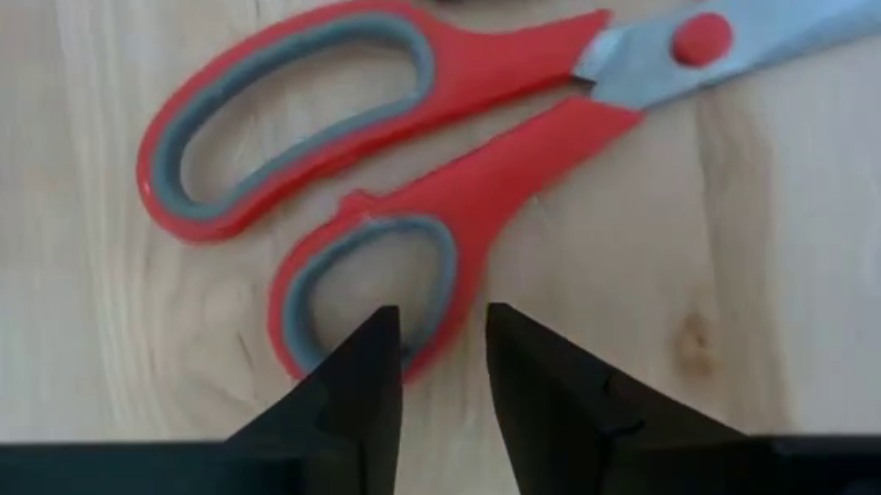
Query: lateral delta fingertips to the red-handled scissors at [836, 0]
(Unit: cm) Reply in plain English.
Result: Compared with the fingertips, the red-handled scissors at [836, 0] sits off to the side by 7.4 cm to the right.
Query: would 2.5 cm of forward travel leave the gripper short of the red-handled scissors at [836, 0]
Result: No
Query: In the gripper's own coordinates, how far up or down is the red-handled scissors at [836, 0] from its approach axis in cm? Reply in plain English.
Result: Seen from the wrist camera, the red-handled scissors at [836, 0] sits off the gripper axis vertically, at 6.2 cm up.
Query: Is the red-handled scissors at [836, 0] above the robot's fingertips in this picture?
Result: Yes.
